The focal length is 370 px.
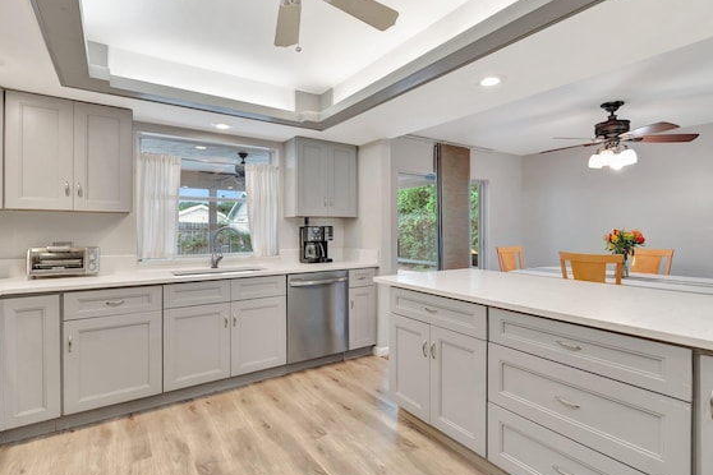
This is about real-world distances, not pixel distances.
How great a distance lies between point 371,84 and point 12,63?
212cm

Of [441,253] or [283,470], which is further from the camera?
[441,253]

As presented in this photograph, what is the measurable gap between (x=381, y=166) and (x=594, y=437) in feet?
9.56

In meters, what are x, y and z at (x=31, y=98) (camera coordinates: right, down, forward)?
(-2.20, -0.94, 2.54)

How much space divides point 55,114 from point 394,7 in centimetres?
243

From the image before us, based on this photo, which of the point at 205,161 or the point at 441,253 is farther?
the point at 441,253

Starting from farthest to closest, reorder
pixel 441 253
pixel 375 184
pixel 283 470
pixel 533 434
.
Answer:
1. pixel 441 253
2. pixel 375 184
3. pixel 283 470
4. pixel 533 434

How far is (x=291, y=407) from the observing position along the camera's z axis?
8.78ft

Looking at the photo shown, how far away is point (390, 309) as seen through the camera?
2508mm

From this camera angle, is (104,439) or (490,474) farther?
(104,439)

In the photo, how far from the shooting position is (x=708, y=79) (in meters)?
2.80

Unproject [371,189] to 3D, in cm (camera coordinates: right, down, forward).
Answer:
(16, -52, 393)

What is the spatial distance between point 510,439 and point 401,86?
7.08ft

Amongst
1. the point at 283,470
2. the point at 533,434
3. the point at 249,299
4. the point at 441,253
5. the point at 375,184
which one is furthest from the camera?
the point at 441,253

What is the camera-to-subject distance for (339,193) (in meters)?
3.95

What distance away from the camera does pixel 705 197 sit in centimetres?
404

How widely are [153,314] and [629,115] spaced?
15.3 ft

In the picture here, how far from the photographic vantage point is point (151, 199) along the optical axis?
331 centimetres

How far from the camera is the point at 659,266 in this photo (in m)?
3.98

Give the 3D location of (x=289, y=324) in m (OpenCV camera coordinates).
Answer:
(-0.59, 0.77, 3.28)

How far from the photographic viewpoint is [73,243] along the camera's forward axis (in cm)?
296

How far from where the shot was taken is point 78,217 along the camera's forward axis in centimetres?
298

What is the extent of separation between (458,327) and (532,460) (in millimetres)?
665
